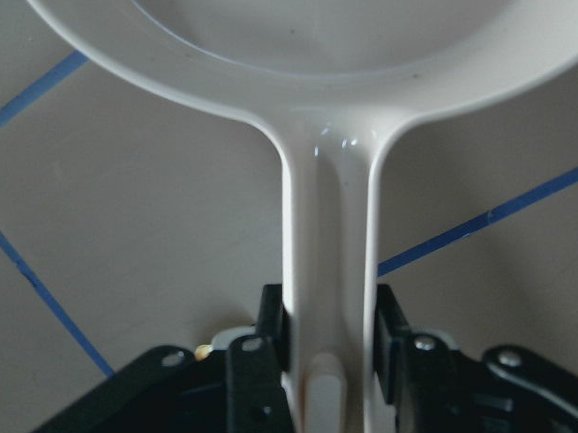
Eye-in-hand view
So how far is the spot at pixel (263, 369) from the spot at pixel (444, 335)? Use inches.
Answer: approximately 1.9 inches
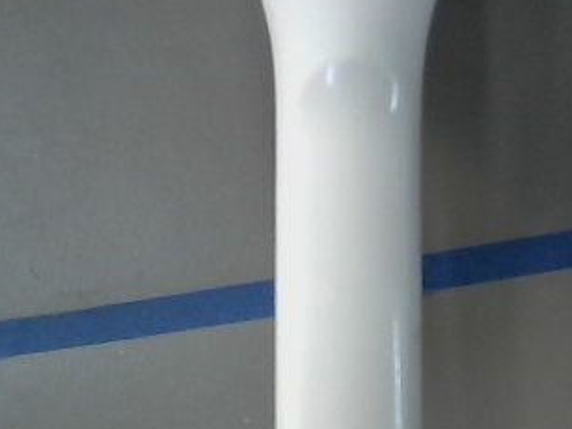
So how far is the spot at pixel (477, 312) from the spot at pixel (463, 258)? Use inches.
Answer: approximately 0.6 inches
